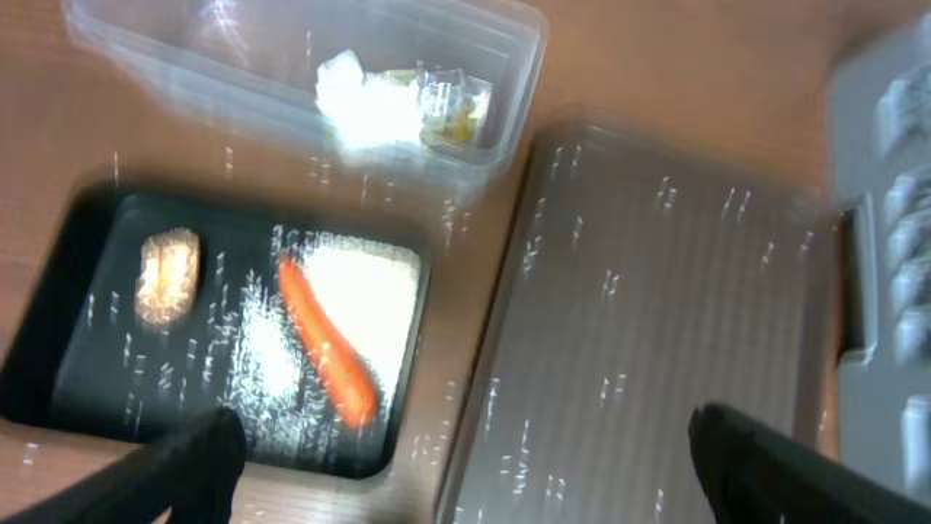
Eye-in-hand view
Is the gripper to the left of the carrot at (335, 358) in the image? nope
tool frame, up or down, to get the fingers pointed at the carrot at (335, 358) The gripper should go down.
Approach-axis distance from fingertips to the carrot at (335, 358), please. 21.8 cm from the fingertips.
